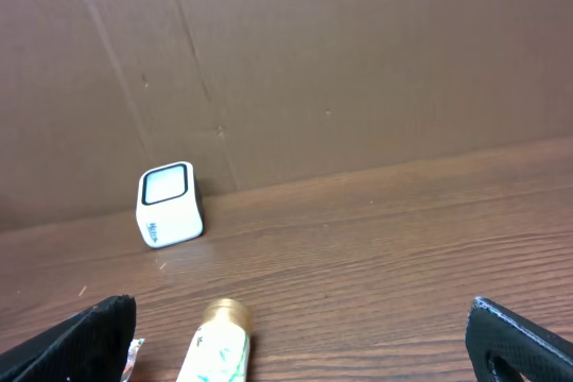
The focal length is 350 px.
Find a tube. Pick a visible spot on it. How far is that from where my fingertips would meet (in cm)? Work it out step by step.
Where the fingertips would meet: at (297, 316), depth ≈ 9.5 cm
Tube: at (214, 362), depth ≈ 26.2 cm
Ahead = object depth − fingertip depth = 26.2 − 9.5 = 16.7 cm
Right of the fingertips ≈ -6.4 cm
Down from the fingertips ≈ 9.7 cm
Distance = √(ahead² + right² + down²) = √(16.7² + (-6.4)² + 9.7²) = 20.3 cm
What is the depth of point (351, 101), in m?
0.592
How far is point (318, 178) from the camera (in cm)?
64.2
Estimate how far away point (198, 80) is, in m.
0.587
